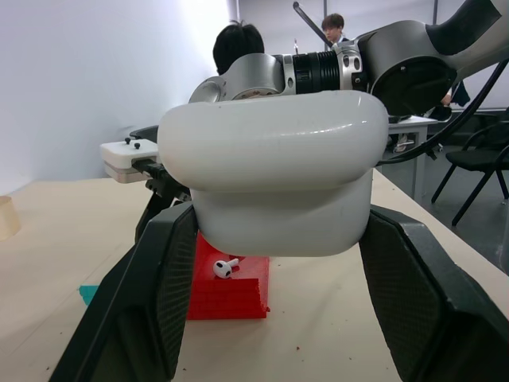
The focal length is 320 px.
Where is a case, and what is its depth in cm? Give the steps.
Position in the image: (270, 176)
Edges: (186, 185), (371, 169)
Span in the image = √((371 − 186)² + (185 − 169)²) = 186 px
Real span ≈ 4.6 cm
Depth = focal length × real span ÷ span in the image = 320 × 4.6 ÷ 186 = 7.9 cm
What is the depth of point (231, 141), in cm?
7.2
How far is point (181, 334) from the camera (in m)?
0.07
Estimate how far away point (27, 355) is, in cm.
26.8
